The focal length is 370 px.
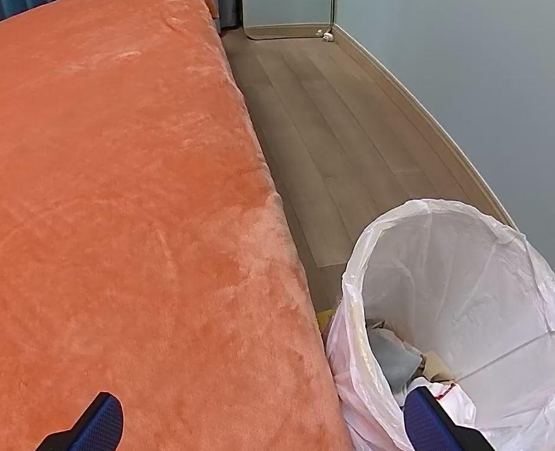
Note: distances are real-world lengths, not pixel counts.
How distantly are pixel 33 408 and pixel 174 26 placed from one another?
73.5 centimetres

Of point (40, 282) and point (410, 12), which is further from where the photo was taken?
point (410, 12)

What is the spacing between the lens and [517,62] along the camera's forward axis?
0.815 m

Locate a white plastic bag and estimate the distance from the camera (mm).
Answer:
(490, 280), 363 mm

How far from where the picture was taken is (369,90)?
1519 mm

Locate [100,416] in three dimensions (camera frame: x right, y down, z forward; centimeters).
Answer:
(-4.6, 4.8, 7.9)

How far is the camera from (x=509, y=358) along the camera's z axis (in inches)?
13.43

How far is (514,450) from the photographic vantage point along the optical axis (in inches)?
7.60

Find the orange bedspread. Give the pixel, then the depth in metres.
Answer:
(48, 256), 0.321 metres

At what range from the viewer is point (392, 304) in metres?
0.426

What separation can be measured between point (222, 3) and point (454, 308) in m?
1.902

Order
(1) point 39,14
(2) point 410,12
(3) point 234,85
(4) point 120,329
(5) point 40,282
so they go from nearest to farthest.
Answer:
1. (4) point 120,329
2. (5) point 40,282
3. (3) point 234,85
4. (1) point 39,14
5. (2) point 410,12

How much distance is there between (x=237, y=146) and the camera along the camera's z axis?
1.447 ft

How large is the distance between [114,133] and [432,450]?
47.8 cm

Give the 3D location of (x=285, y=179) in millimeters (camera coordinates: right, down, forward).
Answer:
(25, -137, 1111)

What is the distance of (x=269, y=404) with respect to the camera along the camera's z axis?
245 mm

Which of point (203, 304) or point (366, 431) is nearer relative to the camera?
point (366, 431)

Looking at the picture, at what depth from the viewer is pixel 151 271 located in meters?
0.312

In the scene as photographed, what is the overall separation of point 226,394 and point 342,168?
0.998m
